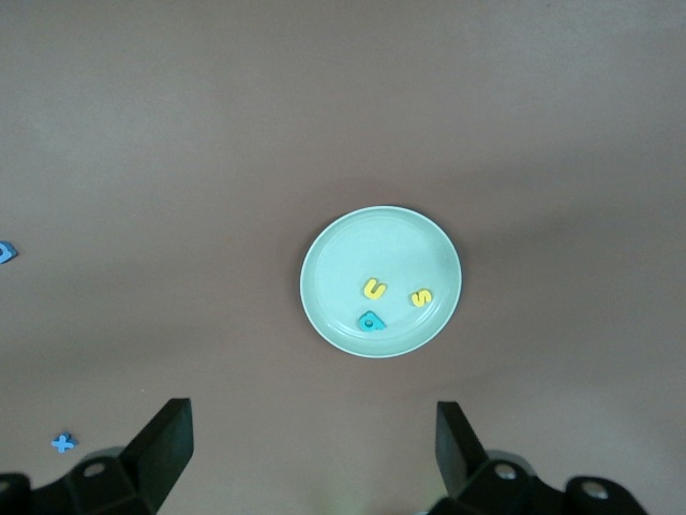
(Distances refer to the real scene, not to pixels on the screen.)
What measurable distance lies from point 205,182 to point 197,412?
32.1cm

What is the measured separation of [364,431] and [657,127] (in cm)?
54.0

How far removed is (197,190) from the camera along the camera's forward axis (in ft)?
1.609

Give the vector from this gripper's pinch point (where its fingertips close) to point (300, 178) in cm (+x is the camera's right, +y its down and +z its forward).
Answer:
(-4.3, -15.5, 32.7)

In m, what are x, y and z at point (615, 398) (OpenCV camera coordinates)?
(0.389, 0.201, 0.592)

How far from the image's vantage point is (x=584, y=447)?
616 mm

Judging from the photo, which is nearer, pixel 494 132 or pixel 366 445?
pixel 494 132

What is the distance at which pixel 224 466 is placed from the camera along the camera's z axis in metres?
0.606

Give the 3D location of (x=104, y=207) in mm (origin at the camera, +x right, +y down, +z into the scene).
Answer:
(-288, -62, 492)

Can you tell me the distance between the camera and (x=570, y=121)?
480 millimetres

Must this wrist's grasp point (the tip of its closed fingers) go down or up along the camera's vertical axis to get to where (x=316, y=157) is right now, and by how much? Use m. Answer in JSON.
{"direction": "up", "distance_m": 0.179}

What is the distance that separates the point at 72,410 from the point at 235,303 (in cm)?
28.4

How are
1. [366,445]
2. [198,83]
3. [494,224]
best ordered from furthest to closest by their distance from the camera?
[366,445], [494,224], [198,83]

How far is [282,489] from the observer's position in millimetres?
622

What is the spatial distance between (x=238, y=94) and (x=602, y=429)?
26.72 inches

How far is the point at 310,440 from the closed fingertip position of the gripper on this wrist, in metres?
0.482

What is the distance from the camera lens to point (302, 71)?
1.498 feet

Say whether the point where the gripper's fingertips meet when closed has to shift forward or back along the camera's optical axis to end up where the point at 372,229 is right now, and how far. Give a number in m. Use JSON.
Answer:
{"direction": "forward", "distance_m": 0.344}

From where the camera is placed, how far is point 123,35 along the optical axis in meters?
0.439

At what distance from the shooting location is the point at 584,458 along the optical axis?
0.621 m

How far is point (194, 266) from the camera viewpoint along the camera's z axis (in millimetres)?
518

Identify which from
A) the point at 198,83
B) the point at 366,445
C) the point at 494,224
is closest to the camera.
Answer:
the point at 198,83

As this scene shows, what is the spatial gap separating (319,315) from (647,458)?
55.1 cm

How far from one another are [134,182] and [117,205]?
0.036 metres

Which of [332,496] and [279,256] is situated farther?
[332,496]

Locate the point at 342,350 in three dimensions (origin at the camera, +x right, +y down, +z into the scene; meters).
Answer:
(-0.004, 0.123, 0.560)

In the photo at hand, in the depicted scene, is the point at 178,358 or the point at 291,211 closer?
the point at 291,211
